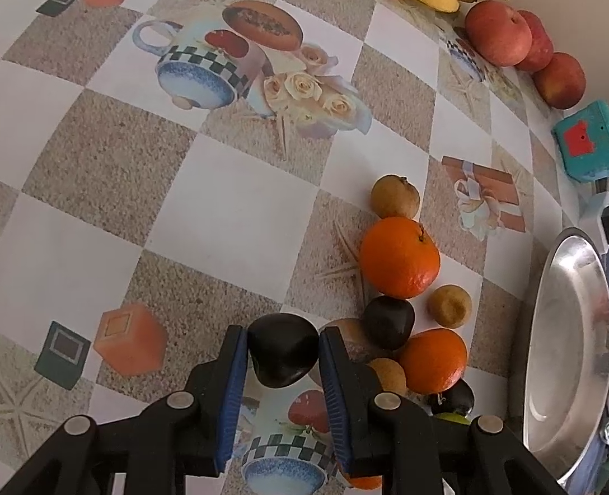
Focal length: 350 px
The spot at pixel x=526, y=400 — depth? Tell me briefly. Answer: Close to 174 millimetres.
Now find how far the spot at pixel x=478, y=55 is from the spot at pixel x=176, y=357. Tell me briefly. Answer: Close to 371 millimetres.
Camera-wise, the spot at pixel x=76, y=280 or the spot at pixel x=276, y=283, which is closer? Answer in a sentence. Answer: The closer one is the spot at pixel x=76, y=280.
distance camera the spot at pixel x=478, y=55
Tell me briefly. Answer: 283 millimetres from the camera.
